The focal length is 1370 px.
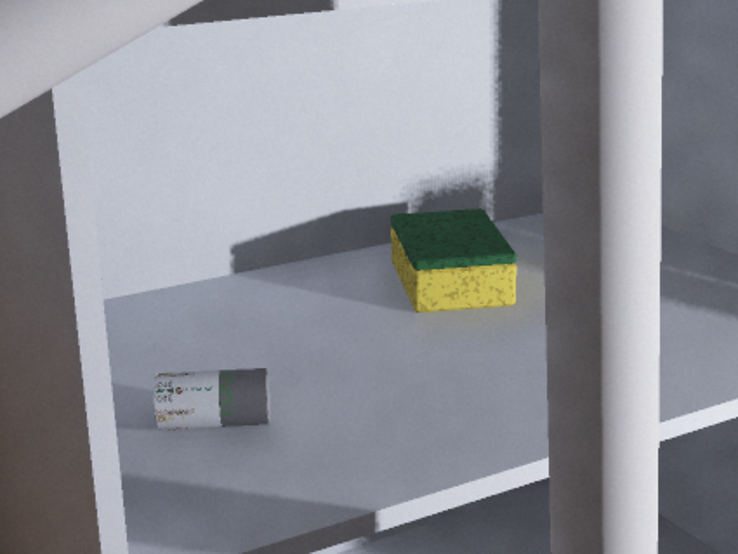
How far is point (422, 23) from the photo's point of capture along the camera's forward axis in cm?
85.1

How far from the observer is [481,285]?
76.5cm

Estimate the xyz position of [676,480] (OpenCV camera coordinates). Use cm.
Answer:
(21.4, 14.2, 94.3)

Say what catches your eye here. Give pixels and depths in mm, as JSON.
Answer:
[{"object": "battery", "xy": [212, 398], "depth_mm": 625}]

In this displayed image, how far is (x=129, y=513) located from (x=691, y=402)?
26.5 centimetres

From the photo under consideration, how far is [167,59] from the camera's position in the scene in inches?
30.70

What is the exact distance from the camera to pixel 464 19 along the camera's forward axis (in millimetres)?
865

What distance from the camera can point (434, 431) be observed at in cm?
62.7

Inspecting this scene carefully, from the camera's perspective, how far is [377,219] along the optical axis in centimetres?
87.6

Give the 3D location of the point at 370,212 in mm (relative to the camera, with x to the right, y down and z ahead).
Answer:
(1, -41, 872)

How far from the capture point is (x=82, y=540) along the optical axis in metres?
0.527

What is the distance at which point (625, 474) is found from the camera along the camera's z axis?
47.3 cm
